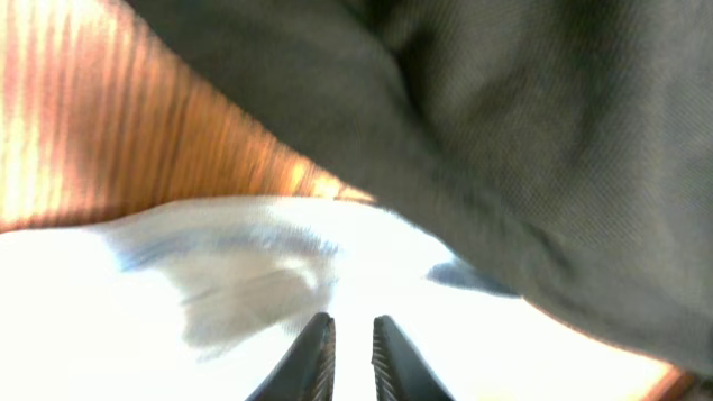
As seen in the photo, which lies farther from the camera: the spot at pixel x=448, y=237 or the spot at pixel x=303, y=60?
The spot at pixel x=448, y=237.
Let me know whether the spot at pixel x=418, y=267 is farther from the camera than 240 mm. Yes or no?
No.
Out of the spot at pixel x=366, y=54 and the spot at pixel x=186, y=376, which one is the farther away?
The spot at pixel x=186, y=376.
Estimate the distance from the camera to the spot at pixel x=376, y=122.
Approximately 79 mm.
In this picture, how far from the camera is the spot at pixel x=153, y=318?
Approximately 90 mm.
Estimate the real-world distance between the spot at pixel x=366, y=54 and the spot at pixel x=376, y=122.
Approximately 15 mm.
